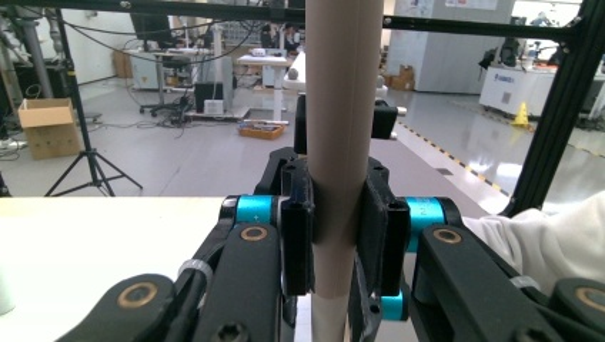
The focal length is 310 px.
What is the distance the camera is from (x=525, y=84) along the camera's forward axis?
12.140 ft

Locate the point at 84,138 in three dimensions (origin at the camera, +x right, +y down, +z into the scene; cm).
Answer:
(-107.7, -15.9, 151.9)

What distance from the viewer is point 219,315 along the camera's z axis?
0.158ft

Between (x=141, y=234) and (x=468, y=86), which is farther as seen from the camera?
(x=468, y=86)

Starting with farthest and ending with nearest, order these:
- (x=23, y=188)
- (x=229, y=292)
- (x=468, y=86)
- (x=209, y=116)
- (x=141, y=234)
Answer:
(x=468, y=86)
(x=209, y=116)
(x=23, y=188)
(x=141, y=234)
(x=229, y=292)

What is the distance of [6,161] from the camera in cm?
209.9

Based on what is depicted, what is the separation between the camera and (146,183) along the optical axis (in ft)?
6.43

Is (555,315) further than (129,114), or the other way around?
(129,114)

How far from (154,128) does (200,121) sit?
0.50 metres

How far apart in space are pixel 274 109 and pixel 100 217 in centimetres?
311.7

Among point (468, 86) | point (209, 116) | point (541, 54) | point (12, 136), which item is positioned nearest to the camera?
point (12, 136)

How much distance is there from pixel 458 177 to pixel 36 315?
104.02 inches

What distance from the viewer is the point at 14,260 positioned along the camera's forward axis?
372 mm

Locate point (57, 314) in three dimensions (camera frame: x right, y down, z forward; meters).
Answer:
(-0.243, 0.142, 0.305)

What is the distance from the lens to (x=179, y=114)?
3.34 meters

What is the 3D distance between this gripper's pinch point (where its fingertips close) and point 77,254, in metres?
0.42

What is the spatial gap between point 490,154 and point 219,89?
2840 mm

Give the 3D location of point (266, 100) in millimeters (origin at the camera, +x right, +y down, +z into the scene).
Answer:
(-471, -910, 3995)

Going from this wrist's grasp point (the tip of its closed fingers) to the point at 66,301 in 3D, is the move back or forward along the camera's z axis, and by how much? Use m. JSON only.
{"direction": "forward", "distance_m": 0.206}

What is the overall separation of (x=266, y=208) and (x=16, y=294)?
0.40 meters

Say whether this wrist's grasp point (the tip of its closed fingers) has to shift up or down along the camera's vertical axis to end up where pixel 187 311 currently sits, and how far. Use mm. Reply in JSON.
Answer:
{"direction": "down", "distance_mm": 18}

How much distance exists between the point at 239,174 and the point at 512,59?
12.749ft

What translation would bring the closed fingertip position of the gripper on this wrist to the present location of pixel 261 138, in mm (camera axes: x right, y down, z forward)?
(-397, -311, 2827)

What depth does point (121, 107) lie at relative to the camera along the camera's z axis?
3668 mm

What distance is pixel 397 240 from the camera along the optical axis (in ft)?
0.25

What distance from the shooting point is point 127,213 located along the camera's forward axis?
502mm
